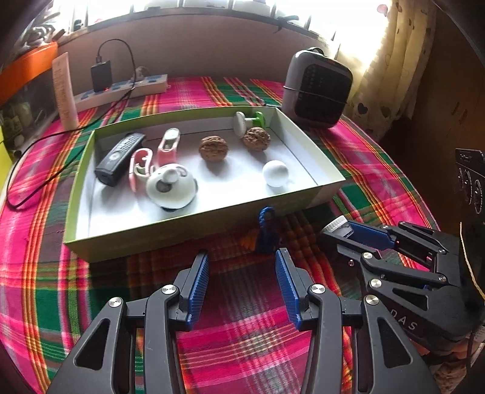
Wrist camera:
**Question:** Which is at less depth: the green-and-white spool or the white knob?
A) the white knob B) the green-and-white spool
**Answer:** A) the white knob

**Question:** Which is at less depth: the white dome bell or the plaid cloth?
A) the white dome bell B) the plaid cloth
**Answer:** B) the plaid cloth

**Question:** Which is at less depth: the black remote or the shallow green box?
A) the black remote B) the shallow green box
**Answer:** B) the shallow green box

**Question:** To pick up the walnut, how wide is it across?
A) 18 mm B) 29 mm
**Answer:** B) 29 mm

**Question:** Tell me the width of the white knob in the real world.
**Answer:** 24 mm

